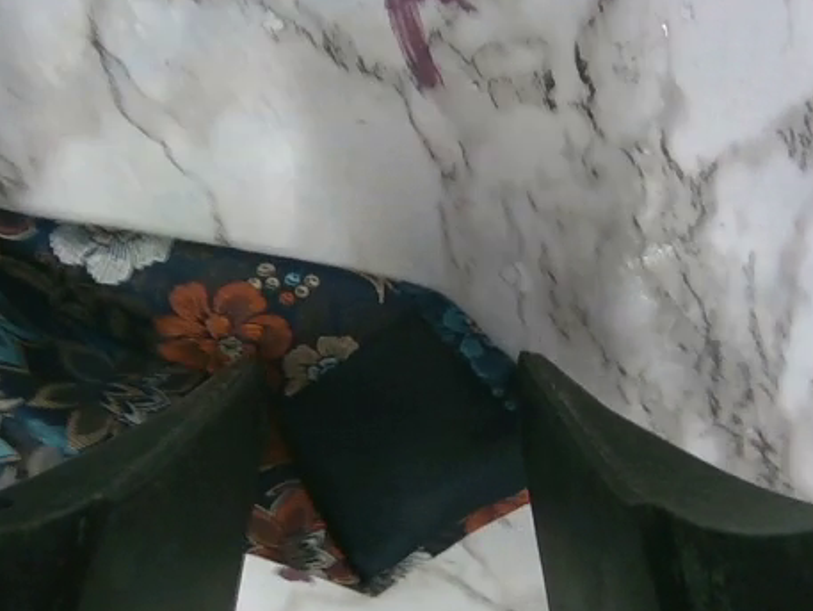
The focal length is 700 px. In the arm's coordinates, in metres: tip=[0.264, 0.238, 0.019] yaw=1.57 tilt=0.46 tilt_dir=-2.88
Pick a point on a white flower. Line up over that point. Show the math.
White flower: pixel (111, 253)
Where the gripper would land: (389, 372)
Offset right in the picture ≈ -0.059 m
Offset up in the picture ≈ 0.025 m
Picture right, in the arm's axes = (cos(yaw), sin(yaw)) = (cos(1.57), sin(1.57)) = (0.001, 1.000)
Picture up, in the arm's axes = (-sin(yaw), cos(yaw)) = (-1.000, 0.001)
Move = offset right × picture right + offset up × picture up = -0.059 × (0.001, 1.000) + 0.025 × (-1.000, 0.001) = (-0.025, -0.059) m
Target = tip + move = (0.264, 0.238) + (-0.025, -0.059) = (0.239, 0.179) m
Length of the move = √((-0.025)² + (-0.059)²) = 0.064 m
Already lined up (within 0.02 m)? 0.064 ≥ 0.02, so no
